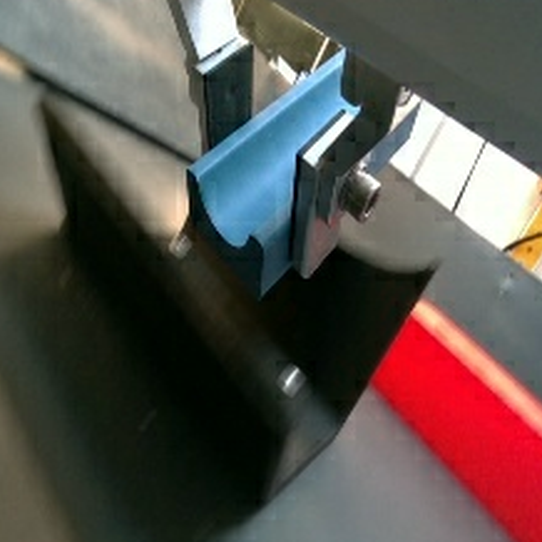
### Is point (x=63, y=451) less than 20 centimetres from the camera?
yes

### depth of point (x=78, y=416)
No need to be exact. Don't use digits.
ten centimetres

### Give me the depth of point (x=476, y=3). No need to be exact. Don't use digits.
six centimetres

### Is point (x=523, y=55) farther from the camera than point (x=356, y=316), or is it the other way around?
point (x=356, y=316)

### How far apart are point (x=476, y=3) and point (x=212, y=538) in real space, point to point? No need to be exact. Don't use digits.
ten centimetres

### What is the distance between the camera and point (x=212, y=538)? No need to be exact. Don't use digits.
ten centimetres

